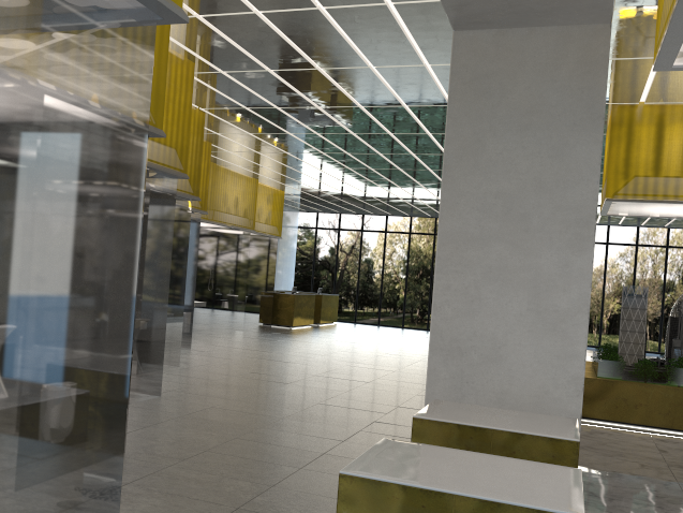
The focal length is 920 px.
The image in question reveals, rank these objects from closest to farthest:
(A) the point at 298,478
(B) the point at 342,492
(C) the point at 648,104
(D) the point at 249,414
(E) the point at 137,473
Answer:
(B) the point at 342,492 → (E) the point at 137,473 → (A) the point at 298,478 → (D) the point at 249,414 → (C) the point at 648,104

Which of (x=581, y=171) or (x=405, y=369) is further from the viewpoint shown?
(x=405, y=369)

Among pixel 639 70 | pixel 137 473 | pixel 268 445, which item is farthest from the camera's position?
pixel 639 70

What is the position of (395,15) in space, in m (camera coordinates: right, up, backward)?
(0.69, 3.27, -13.31)

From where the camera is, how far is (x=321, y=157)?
28.5 m

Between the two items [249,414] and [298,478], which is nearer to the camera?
[298,478]

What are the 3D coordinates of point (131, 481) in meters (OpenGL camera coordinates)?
(-2.14, -2.38, -9.49)

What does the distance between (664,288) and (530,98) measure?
39403 mm

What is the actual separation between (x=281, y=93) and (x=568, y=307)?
8.96 meters

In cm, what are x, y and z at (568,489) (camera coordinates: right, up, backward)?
(129, -140, -620)

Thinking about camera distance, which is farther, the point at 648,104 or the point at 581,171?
the point at 648,104

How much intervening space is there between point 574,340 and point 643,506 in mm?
2153

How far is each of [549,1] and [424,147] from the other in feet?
49.2

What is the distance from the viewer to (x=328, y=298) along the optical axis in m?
47.7

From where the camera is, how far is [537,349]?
455 inches

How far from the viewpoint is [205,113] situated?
21254mm

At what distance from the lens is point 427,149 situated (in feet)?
85.6

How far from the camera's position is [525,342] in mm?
11589

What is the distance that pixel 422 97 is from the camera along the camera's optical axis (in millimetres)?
18857

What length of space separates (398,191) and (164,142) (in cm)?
2363

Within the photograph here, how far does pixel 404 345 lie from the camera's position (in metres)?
37.6

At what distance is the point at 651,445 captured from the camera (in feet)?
56.6

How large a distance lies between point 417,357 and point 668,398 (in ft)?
41.9
